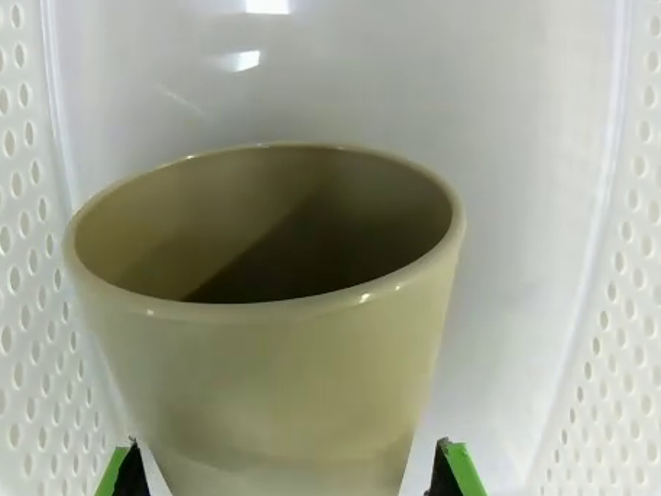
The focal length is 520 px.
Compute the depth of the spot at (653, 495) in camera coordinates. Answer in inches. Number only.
5.5
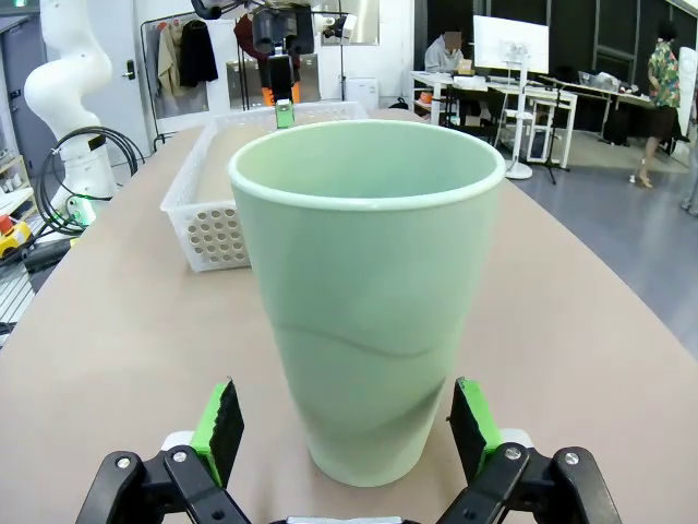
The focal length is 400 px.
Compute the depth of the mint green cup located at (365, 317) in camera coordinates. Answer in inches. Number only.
4.1
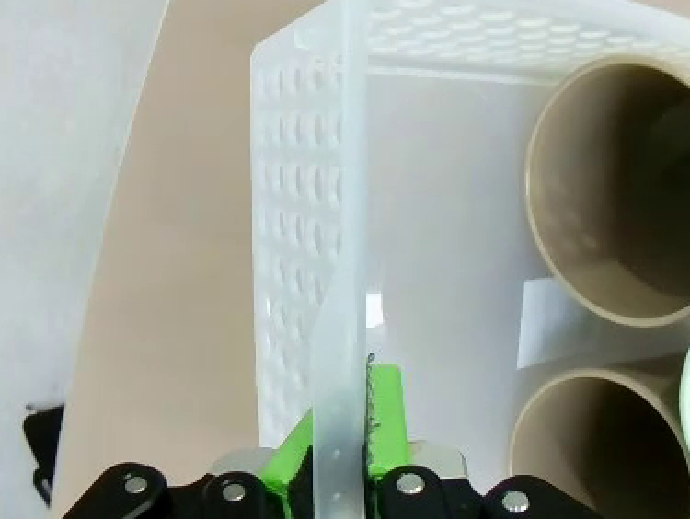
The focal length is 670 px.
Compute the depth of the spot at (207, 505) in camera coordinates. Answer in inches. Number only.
4.2
